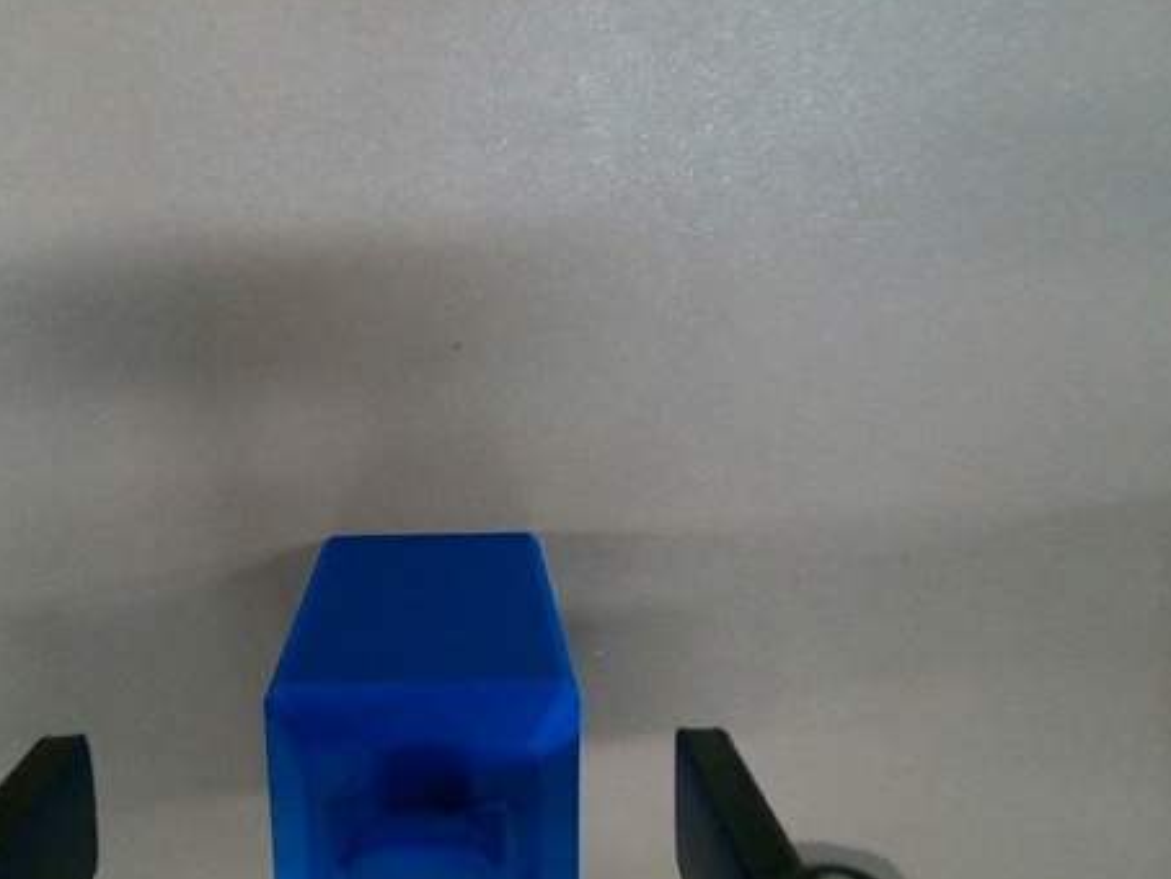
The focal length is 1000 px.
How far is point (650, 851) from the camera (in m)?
0.225
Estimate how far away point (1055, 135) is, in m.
0.197
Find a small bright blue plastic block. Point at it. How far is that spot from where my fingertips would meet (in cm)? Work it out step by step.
Where the fingertips would meet: pixel (393, 726), depth ≈ 15.5 cm
Small bright blue plastic block: pixel (425, 707), depth ≈ 14.6 cm
Ahead = object depth - fingertip depth = 14.6 - 15.5 = -0.9 cm
Right of the fingertips ≈ 0.5 cm
Down from the fingertips ≈ -0.6 cm
Straight-line distance = √(ahead² + right² + down²) = √((-0.9)² + 0.5² + (-0.6)²) = 1.2 cm
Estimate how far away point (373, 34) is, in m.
0.193
